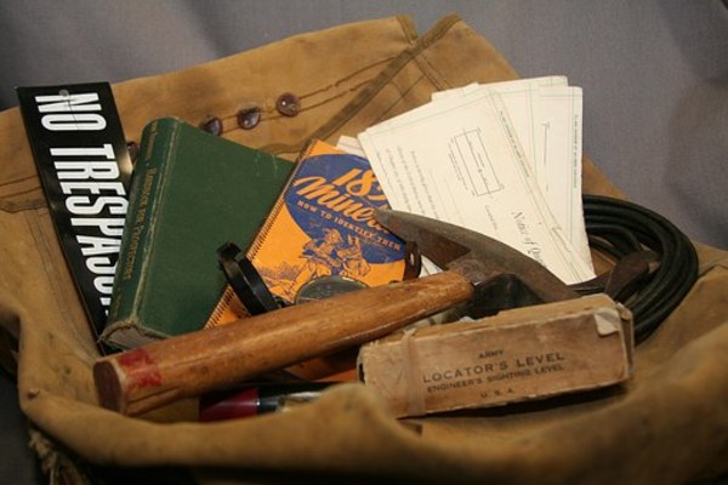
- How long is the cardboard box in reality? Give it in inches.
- Around 6.3 in long.
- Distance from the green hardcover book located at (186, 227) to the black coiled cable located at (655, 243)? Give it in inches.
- That's roughly 13.1 in.
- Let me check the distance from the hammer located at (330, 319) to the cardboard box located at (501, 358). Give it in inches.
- They're about 4.3 in apart.
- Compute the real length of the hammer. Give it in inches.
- 10.9 in or so.
